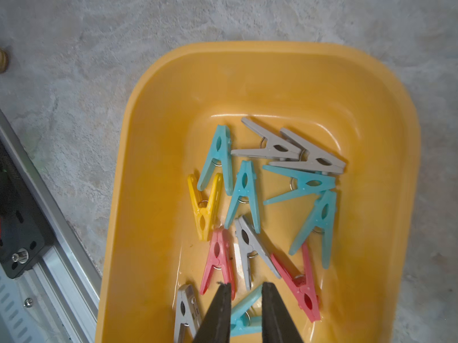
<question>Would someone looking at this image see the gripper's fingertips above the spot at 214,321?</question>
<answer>Yes</answer>
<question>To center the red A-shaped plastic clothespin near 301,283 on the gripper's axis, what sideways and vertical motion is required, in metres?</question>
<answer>Right: 0.042 metres, down: 0.047 metres</answer>
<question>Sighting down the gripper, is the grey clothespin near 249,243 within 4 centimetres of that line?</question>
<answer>Yes</answer>
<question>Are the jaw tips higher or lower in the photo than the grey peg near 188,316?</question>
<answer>Higher</answer>
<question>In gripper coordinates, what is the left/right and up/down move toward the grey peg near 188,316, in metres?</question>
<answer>Left: 0.051 metres, down: 0.084 metres</answer>
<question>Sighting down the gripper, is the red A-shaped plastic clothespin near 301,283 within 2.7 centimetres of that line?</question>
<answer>No</answer>
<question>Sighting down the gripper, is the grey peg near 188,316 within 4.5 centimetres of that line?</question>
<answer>No</answer>
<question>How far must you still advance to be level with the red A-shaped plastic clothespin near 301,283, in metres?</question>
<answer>Roughly 0.039 metres</answer>
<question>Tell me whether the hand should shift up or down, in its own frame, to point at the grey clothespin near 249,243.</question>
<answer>Down</answer>
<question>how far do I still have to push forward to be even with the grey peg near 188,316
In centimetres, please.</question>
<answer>Roughly 3.7 centimetres</answer>
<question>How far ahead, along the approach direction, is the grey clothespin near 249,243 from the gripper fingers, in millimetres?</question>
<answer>Roughly 56 millimetres</answer>
